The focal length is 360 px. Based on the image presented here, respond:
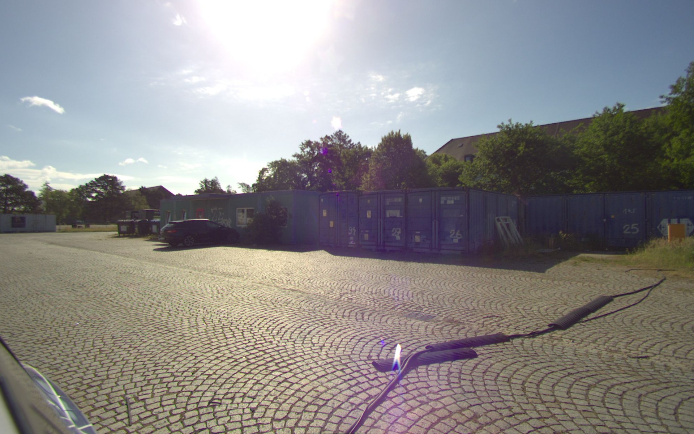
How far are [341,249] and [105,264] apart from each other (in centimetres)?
950

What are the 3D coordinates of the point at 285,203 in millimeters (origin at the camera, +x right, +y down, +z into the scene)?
(-3199, -665, 20327)

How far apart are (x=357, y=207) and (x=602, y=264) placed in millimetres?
9267

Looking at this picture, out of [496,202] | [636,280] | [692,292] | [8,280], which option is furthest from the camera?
[496,202]

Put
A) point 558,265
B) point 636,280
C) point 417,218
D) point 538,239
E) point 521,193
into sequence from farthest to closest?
point 521,193 > point 538,239 > point 417,218 > point 558,265 > point 636,280

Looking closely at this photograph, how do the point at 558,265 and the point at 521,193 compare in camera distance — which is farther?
the point at 521,193

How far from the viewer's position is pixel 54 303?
6851 millimetres

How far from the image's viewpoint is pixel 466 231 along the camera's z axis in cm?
1321

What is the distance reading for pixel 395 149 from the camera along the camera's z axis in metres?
44.8

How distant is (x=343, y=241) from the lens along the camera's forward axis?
17069 mm

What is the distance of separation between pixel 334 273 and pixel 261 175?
4358 centimetres

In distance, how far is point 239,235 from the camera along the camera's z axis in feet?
75.0

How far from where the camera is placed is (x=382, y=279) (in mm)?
9562

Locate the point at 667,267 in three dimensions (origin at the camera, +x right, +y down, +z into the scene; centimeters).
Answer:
(915, 140, 1014)

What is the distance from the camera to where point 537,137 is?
31.5 metres

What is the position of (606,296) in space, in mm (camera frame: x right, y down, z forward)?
(5267, 1554, 7161)

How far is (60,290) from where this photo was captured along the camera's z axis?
26.7ft

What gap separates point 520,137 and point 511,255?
21.1 meters

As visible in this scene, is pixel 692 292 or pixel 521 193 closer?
pixel 692 292

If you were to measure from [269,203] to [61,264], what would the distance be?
9.89m

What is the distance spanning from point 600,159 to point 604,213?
15.8 metres

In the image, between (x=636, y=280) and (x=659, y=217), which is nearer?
(x=636, y=280)

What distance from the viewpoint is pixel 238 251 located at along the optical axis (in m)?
18.1
